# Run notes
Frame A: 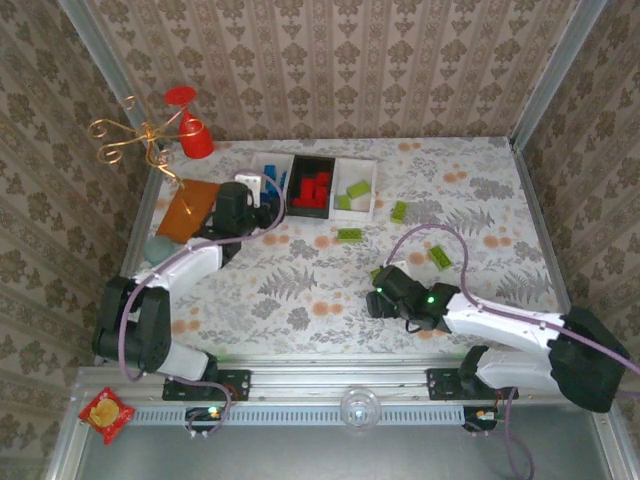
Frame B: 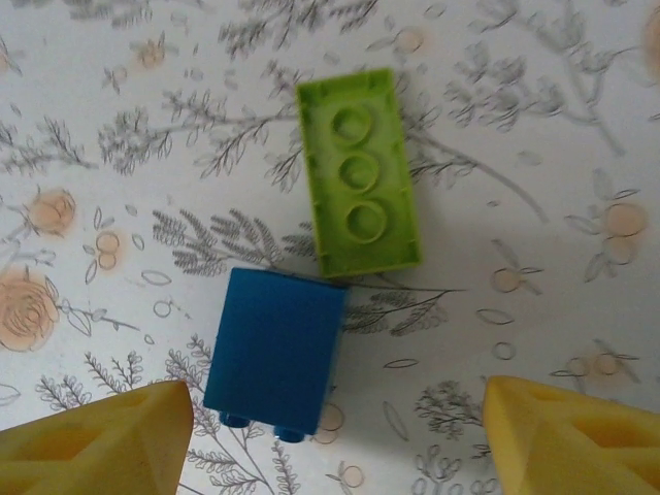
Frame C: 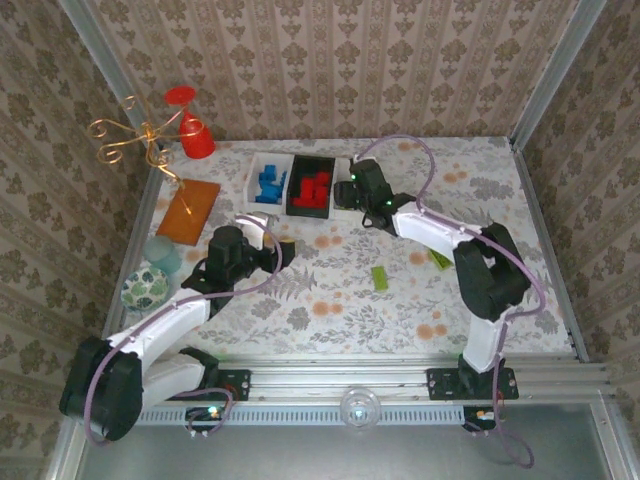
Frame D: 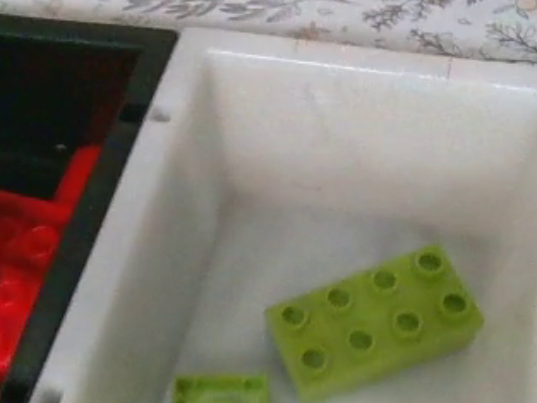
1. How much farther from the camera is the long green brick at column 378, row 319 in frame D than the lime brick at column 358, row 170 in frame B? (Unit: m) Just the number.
0.087
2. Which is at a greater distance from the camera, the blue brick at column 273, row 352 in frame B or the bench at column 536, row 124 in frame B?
bench
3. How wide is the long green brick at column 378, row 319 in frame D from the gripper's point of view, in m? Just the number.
0.035
